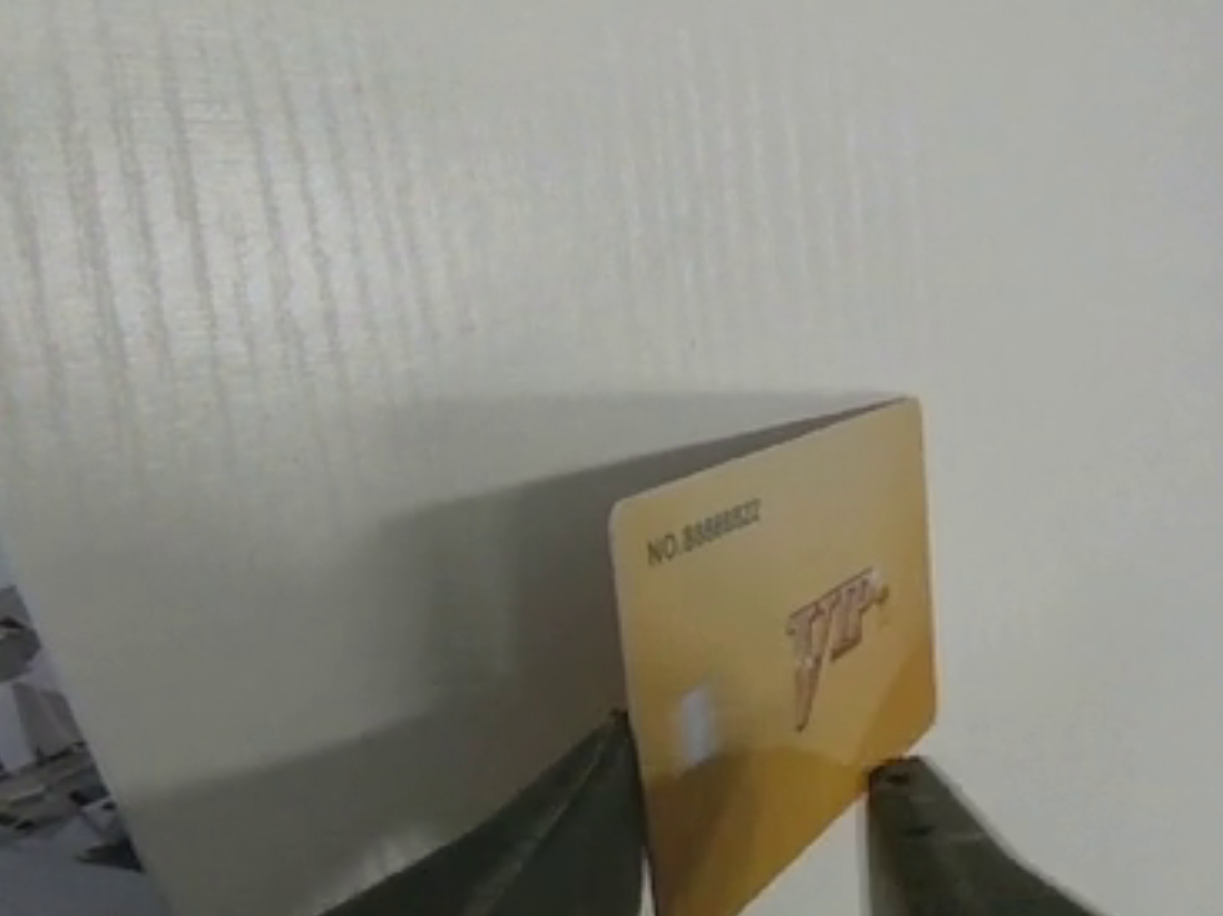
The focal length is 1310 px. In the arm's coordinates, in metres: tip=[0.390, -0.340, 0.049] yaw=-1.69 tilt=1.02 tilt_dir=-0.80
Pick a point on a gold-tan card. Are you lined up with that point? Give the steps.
Gold-tan card: pixel (776, 623)
Where the gripper would land, going straight down: (708, 777)
Error right in the picture ≈ 0.014 m
Error up in the picture ≈ 0.017 m
Picture right, in the arm's axes = (cos(yaw), sin(yaw)) = (cos(-1.69), sin(-1.69)) = (-0.119, -0.993)
Picture up, in the arm's axes = (-sin(yaw), cos(yaw)) = (0.993, -0.119)
Move = error right · picture right + error up · picture up = 0.014 · (-0.119, -0.993) + 0.017 · (0.993, -0.119) = (0.015, -0.016) m
Goal = tip + move = (0.390, -0.340) + (0.015, -0.016) = (0.405, -0.356) m
Distance to move = √(0.015² + (-0.016)²) = 0.022 m
Lined up (within 0.02 m)? 0.022 ≥ 0.02, so no
